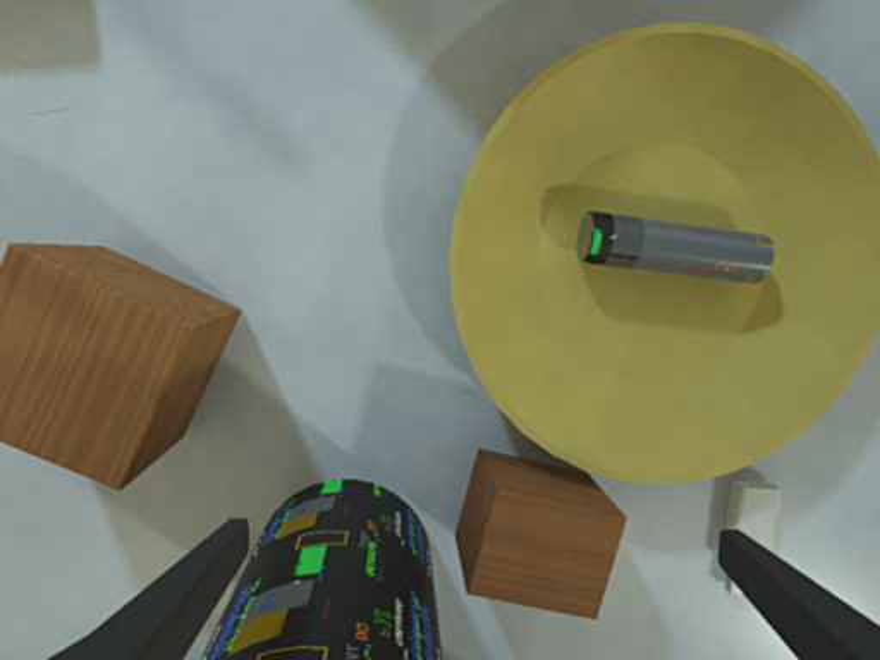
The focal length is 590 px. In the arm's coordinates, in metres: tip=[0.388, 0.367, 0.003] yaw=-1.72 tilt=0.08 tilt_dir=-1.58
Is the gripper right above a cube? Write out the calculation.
Cube: pixel (102, 358)
Where the gripper would land: (445, 413)
Error right in the picture ≈ -0.100 m
Error up in the picture ≈ 0.029 m
Picture right, in the arm's axes = (cos(yaw), sin(yaw)) = (cos(-1.72), sin(-1.72)) = (-0.149, -0.989)
Picture up, in the arm's axes = (-sin(yaw), cos(yaw)) = (0.989, -0.149)
Move = error right * picture right + error up * picture up = -0.100 * (-0.149, -0.989) + 0.029 * (0.989, -0.149) = (0.044, 0.095) m
New position = tip + move = (0.388, 0.367) + (0.044, 0.095) = (0.432, 0.462) m
Distance to move = sqrt(0.044^2 + 0.095^2) = 0.105 m
Lined up (within 0.02 m)? 0.105 >= 0.02, so no
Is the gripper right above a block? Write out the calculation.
Block: pixel (537, 535)
Where the gripper would land: (445, 413)
Error right in the picture ≈ 0.027 m
Error up in the picture ≈ -0.028 m
Picture right, in the arm's axes = (cos(yaw), sin(yaw)) = (cos(-1.72), sin(-1.72)) = (-0.149, -0.989)
Picture up, in the arm's axes = (-sin(yaw), cos(yaw)) = (0.989, -0.149)
Move = error right * picture right + error up * picture up = 0.027 * (-0.149, -0.989) + (-0.028) * (0.989, -0.149) = (-0.032, -0.023) m
New position = tip + move = (0.388, 0.367) + (-0.032, -0.023) = (0.356, 0.344) m
Distance to move = sqrt((-0.032)^2 + (-0.023)^2) = 0.039 m
Lined up (within 0.02 m)? 0.039 >= 0.02, so no
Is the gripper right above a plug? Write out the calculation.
Plug: pixel (753, 514)
Where the gripper would land: (445, 413)
Error right in the picture ≈ 0.121 m
Error up in the picture ≈ -0.037 m
Picture right, in the arm's axes = (cos(yaw), sin(yaw)) = (cos(-1.72), sin(-1.72)) = (-0.149, -0.989)
Picture up, in the arm's axes = (-sin(yaw), cos(yaw)) = (0.989, -0.149)
Move = error right * picture right + error up * picture up = 0.121 * (-0.149, -0.989) + (-0.037) * (0.989, -0.149) = (-0.055, -0.114) m
New position = tip + move = (0.388, 0.367) + (-0.055, -0.114) = (0.333, 0.253) m
Distance to move = sqrt((-0.055)^2 + (-0.114)^2) = 0.127 m
Lined up (within 0.02 m)? 0.127 >= 0.02, so no
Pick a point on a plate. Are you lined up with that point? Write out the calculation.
Plate: pixel (655, 336)
Where the gripper would land: (445, 413)
Error right in the picture ≈ 0.079 m
Error up in the picture ≈ 0.032 m
Picture right, in the arm's axes = (cos(yaw), sin(yaw)) = (cos(-1.72), sin(-1.72)) = (-0.149, -0.989)
Picture up, in the arm's axes = (-sin(yaw), cos(yaw)) = (0.989, -0.149)
Move = error right * picture right + error up * picture up = 0.079 * (-0.149, -0.989) + 0.032 * (0.989, -0.149) = (0.020, -0.083) m
New position = tip + move = (0.388, 0.367) + (0.020, -0.083) = (0.408, 0.284) m
Distance to move = sqrt(0.020^2 + (-0.083)^2) = 0.085 m
Lined up (within 0.02 m)? 0.085 >= 0.02, so no
